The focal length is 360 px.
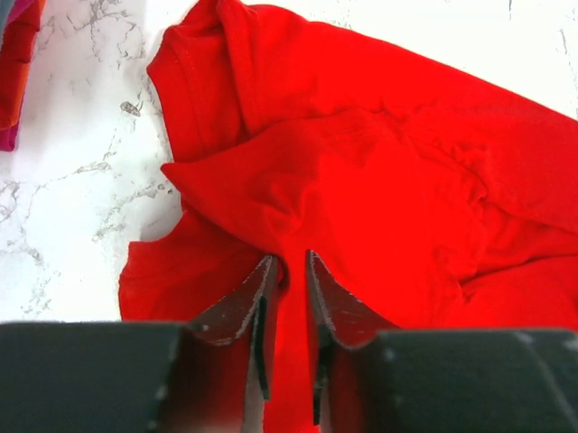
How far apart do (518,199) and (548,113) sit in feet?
0.279

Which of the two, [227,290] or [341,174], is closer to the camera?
[227,290]

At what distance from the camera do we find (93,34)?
18.8 centimetres

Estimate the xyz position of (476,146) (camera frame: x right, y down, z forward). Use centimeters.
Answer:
(14.1, -5.5, 27.2)

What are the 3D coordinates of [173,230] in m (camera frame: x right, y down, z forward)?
(-0.063, 0.007, 0.185)

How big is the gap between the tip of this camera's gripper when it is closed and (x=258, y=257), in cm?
4.2

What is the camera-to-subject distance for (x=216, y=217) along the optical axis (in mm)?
178

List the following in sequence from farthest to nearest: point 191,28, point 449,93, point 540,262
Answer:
point 540,262, point 449,93, point 191,28

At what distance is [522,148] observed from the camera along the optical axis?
0.295m

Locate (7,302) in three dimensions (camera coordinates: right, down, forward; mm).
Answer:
(-136, 40, 166)

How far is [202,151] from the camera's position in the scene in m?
0.200

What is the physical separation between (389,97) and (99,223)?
0.666 feet

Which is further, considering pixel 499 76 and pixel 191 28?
pixel 499 76

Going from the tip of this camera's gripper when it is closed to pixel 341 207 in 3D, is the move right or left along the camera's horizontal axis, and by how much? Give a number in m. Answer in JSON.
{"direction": "right", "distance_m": 0.029}

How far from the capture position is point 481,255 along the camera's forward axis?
269 millimetres

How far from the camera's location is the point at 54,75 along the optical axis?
180 mm

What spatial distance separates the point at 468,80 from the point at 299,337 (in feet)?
0.787

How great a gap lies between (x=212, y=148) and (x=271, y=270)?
107 millimetres

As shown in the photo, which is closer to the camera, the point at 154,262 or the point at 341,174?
the point at 154,262

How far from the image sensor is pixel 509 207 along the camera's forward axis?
0.288m

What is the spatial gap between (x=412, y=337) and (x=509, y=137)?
1.038 feet

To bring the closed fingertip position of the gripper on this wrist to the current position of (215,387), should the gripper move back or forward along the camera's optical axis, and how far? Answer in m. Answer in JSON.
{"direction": "back", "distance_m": 0.101}

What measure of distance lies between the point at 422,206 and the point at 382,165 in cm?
4.6

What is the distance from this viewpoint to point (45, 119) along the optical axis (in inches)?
6.98

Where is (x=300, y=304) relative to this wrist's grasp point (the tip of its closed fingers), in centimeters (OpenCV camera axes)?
(0.5, 2.8, 4.1)

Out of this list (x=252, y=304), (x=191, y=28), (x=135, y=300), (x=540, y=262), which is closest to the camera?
(x=252, y=304)

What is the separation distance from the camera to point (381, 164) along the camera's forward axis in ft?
0.735
